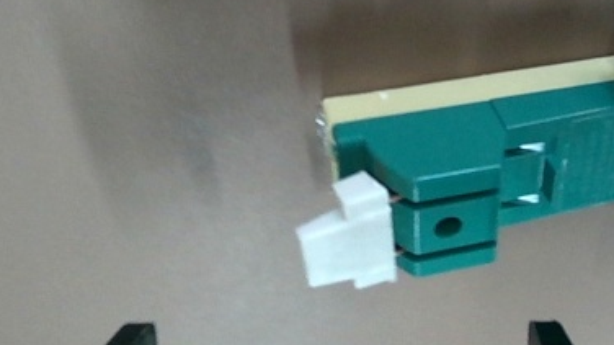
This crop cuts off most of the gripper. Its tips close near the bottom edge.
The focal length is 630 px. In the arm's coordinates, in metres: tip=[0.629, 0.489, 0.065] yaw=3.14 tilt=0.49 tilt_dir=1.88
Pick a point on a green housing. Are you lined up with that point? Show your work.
Green housing: at (466, 170)
Spot straight below the gripper: (331, 267)
Offset right in the picture ≈ 0.041 m
Offset up in the picture ≈ 0.027 m
Picture right, in the arm's axes = (cos(yaw), sin(yaw)) = (cos(3.14), sin(3.14)) = (-1.000, 0.002)
Picture up, in the arm's axes = (-sin(yaw), cos(yaw)) = (-0.002, -1.000)
Move = offset right * picture right + offset up * picture up = 0.041 * (-1.000, 0.002) + 0.027 * (-0.002, -1.000) = (-0.041, -0.027) m
New position = tip + move = (0.629, 0.489) + (-0.041, -0.027) = (0.588, 0.462) m
Length of the move = sqrt((-0.041)^2 + (-0.027)^2) = 0.049 m
Lined up (within 0.02 m)? 0.049 >= 0.02, so no
